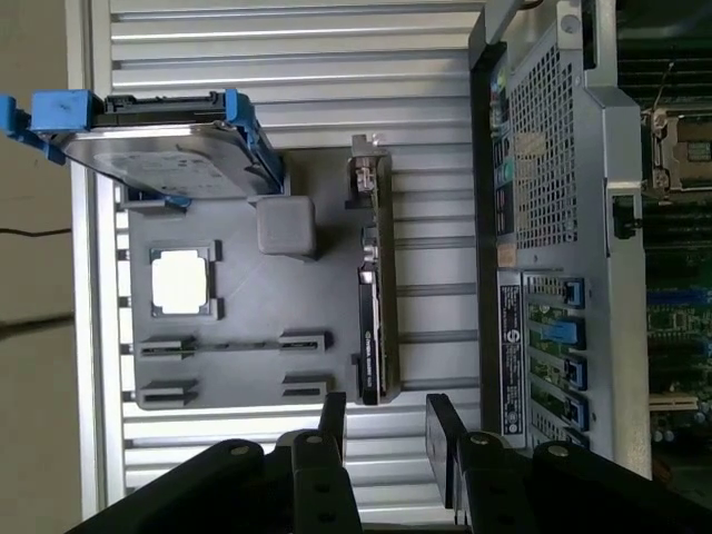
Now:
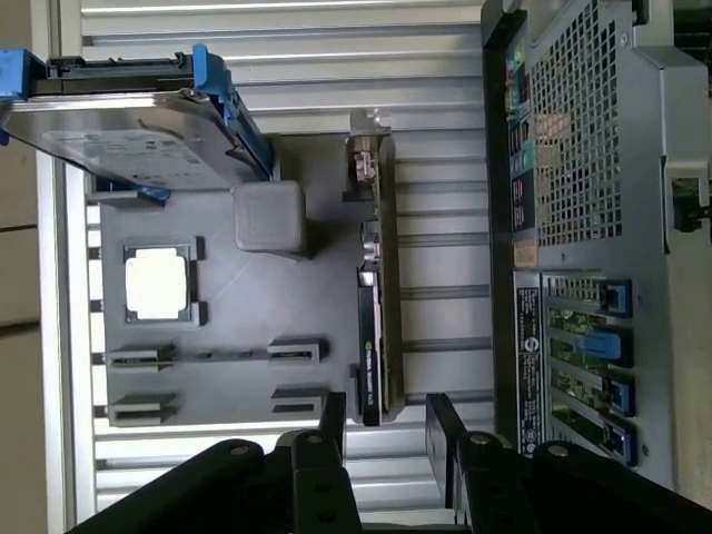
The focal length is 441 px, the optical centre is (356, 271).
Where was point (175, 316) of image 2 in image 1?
[196, 311]
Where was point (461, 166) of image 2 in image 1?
[450, 176]
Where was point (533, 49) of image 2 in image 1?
[512, 76]
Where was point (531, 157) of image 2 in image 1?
[511, 170]
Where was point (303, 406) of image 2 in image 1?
[310, 390]
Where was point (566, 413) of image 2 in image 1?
[544, 397]
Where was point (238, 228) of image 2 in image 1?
[260, 235]
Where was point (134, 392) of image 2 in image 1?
[159, 378]
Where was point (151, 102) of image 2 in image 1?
[188, 132]
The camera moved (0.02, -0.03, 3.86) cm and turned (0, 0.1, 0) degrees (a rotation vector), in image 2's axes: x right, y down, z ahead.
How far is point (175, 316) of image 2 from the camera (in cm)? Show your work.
Match in image 1: (196, 311)
Lens distortion: small
Corrected for the turn = (196, 311) rotated by (0, -0.1, 0) degrees = (195, 311)
Parallax in x = 195 - 175 = 20 px
Pixels from centre = 195 - 356 = -161 px
Depth = (focal length * move right - pixels from centre * move ahead) / parallax = (441 * 0.02 - (-161) * 3.86) / 20 = (8.82 - (-621.46)) / 20 = 630.28 / 20 = 31.5 cm
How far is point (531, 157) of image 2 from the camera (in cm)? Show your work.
Match in image 1: (511, 170)
Lens distortion: small
Corrected for the turn = (511, 170) rotated by (0, -0.1, 0) degrees = (510, 170)
Parallax in x = 510 - 531 = -21 px
Pixels from centre = 510 - 356 = 154 px
Depth = (focal length * move right - pixels from centre * move ahead) / parallax = (441 * 0.02 - 154 * 3.86) / (-21) = (8.82 - 594.44) / (-21) = -585.62 / (-21) = 27.9 cm
